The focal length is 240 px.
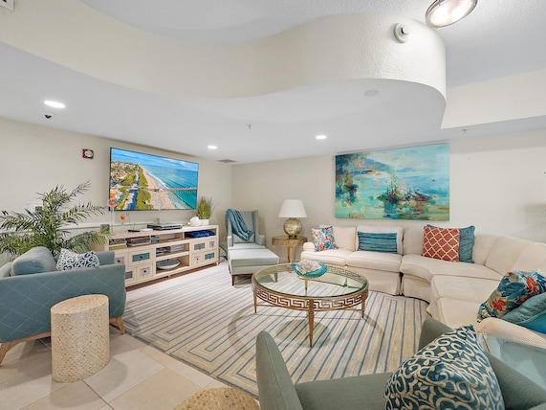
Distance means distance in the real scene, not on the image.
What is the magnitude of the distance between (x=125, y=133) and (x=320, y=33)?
2.79 meters

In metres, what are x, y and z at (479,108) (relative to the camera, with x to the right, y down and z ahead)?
(2.24, -1.04, 2.62)

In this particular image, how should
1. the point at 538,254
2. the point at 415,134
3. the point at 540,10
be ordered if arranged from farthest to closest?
the point at 415,134 > the point at 538,254 > the point at 540,10

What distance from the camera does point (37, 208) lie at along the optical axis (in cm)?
241

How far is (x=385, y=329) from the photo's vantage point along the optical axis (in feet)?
7.47

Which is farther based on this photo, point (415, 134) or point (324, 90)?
point (415, 134)

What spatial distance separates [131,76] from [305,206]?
11.4ft

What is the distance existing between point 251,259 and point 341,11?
2.91 metres

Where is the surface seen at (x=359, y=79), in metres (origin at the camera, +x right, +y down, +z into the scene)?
(0.58, -0.85, 1.62)

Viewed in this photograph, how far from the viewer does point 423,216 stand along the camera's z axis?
11.9ft

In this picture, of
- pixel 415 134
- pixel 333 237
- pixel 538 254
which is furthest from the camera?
pixel 333 237

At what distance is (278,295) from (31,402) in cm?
170

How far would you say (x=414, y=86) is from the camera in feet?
5.84

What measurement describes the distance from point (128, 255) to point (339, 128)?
10.7 ft

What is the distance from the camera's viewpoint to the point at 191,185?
14.7 ft

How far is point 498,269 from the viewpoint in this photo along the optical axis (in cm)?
265

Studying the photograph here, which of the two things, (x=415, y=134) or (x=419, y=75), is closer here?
(x=419, y=75)

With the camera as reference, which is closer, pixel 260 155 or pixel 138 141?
pixel 138 141

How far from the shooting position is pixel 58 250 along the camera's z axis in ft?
8.11

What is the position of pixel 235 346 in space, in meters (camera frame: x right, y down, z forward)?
(-0.31, 1.18, 1.97)

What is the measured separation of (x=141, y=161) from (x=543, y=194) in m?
5.48

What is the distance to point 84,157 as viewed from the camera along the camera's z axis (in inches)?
127

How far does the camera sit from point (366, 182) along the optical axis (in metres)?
4.03
